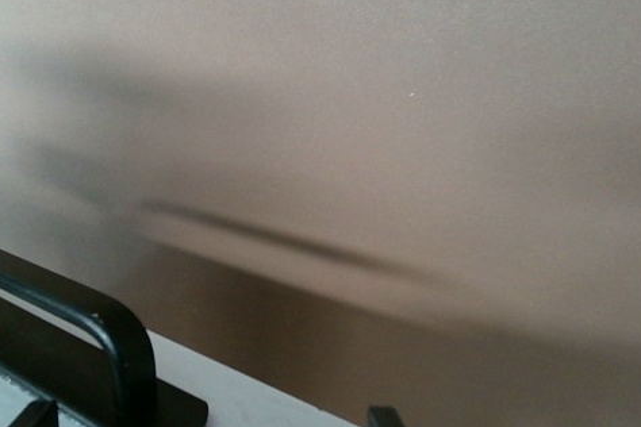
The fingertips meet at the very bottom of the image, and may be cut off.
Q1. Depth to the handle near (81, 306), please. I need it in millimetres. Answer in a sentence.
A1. It's 164 millimetres away.

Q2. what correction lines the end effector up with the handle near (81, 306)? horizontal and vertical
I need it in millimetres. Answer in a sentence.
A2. You'd go 43 millimetres left and 34 millimetres up.

